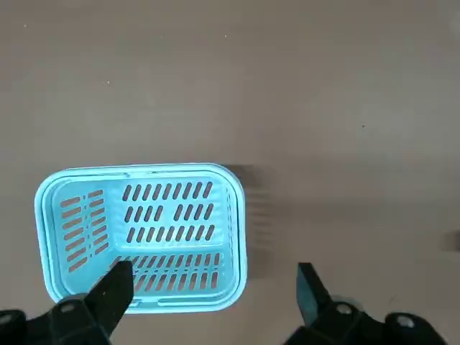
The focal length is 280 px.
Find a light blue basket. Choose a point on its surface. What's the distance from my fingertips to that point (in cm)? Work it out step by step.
Where the fingertips would meet: at (216, 266), depth ~ 15.6 cm
Light blue basket: at (171, 218), depth ~ 60.8 cm
Ahead = object depth - fingertip depth = 60.8 - 15.6 = 45.2 cm
Right of the fingertips ~ -12.2 cm
Down from the fingertips ~ 4.2 cm
Straight-line distance = sqrt(ahead**2 + right**2 + down**2) = sqrt(45.2**2 + (-12.2)**2 + 4.2**2) = 47.0 cm
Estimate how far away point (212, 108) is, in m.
0.577
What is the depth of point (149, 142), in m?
0.589
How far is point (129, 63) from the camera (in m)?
0.569
